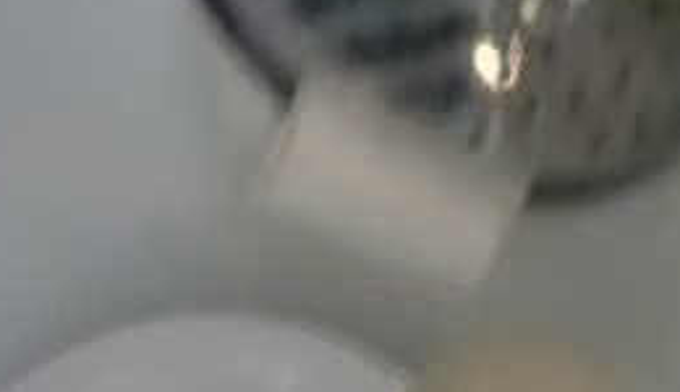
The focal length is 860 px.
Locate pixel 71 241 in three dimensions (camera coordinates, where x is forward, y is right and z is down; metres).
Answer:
(0.452, -0.130, 0.024)

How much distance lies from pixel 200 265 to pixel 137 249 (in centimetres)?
3.1

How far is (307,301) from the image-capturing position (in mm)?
462

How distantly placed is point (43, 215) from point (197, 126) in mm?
87

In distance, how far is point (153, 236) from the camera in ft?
1.501

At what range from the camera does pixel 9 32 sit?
0.464 metres

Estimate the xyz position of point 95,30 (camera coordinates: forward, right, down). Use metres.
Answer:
(0.469, -0.121, -0.083)

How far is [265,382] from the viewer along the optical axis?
0.448 m

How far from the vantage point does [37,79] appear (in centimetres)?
46.2

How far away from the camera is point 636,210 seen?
0.500m

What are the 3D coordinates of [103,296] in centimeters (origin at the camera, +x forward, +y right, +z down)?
(45.0, -11.6, 5.1)

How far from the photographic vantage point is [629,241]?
0.496 metres

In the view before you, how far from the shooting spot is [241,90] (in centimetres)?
47.6

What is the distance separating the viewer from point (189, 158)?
0.467m

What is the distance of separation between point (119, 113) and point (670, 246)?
320 mm

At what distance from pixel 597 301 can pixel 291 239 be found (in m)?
0.181
